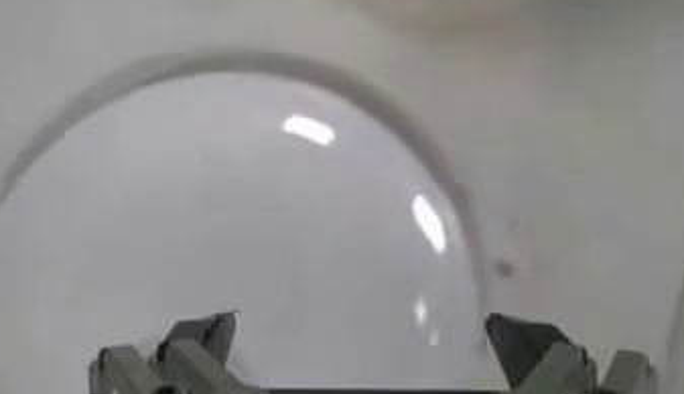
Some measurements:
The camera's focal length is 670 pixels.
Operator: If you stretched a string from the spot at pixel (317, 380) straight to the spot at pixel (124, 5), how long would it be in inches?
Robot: 11 inches
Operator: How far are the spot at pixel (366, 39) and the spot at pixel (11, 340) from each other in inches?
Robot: 12 inches
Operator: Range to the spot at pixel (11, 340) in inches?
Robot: 16 inches
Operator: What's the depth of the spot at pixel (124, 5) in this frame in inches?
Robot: 17 inches
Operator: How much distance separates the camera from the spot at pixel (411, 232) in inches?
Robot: 18 inches
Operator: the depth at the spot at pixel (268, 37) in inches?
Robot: 17 inches
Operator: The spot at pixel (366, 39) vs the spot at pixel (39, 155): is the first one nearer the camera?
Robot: No
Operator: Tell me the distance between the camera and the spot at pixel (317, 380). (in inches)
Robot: 17 inches
